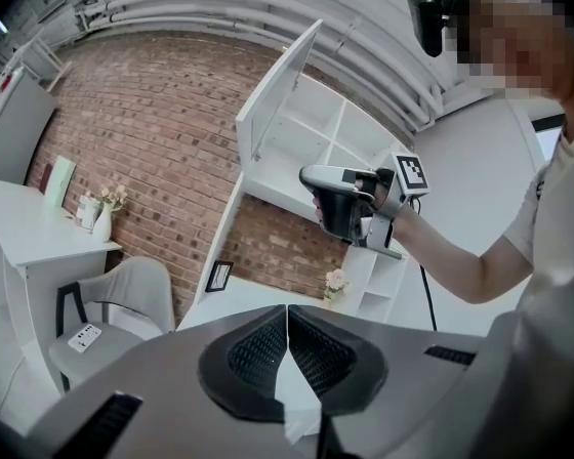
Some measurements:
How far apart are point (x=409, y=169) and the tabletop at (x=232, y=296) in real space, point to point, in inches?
31.5
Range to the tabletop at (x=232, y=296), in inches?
27.6
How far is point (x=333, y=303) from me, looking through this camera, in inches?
32.4
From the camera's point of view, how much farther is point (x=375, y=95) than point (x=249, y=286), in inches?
13.7
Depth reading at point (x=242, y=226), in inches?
32.5
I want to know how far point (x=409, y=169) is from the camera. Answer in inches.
7.0
